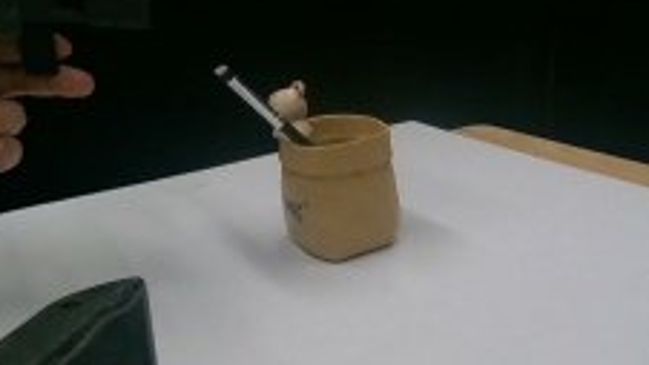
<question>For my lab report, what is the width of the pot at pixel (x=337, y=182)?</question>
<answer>2.8 inches</answer>
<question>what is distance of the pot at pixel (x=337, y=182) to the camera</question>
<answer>14.9 inches</answer>
